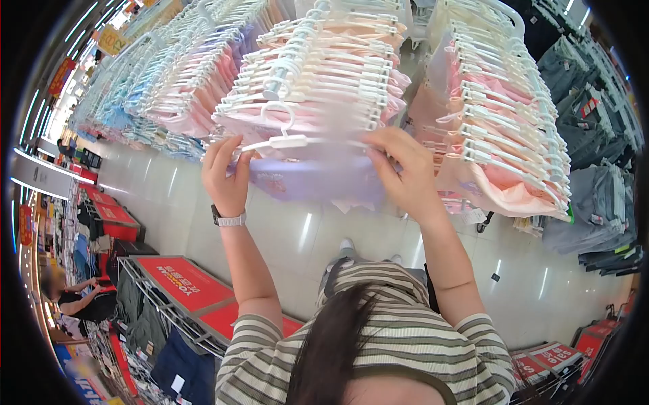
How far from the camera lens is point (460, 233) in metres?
1.286

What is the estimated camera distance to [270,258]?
1.571 meters

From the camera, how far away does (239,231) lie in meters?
0.313

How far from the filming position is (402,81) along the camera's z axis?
29.0 cm

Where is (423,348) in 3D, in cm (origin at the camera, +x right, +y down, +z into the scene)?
(10.9, 18.1, 18.1)

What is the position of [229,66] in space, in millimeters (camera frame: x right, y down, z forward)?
(-264, -337, 410)

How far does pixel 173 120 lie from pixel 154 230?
2.522 metres

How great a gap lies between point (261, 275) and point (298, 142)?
0.267 meters

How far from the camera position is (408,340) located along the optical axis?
19.7cm

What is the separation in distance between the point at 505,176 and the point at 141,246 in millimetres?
3193

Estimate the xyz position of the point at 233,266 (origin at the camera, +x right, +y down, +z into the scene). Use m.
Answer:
(-0.175, 0.123, 0.324)

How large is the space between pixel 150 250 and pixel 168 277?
143.9cm

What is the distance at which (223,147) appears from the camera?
0.803ft

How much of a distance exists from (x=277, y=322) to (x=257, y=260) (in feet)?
0.407

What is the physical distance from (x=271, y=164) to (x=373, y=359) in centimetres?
29.3

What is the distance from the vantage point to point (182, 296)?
929 millimetres

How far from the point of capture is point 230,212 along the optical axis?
11.25 inches

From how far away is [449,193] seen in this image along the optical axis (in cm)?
55.4
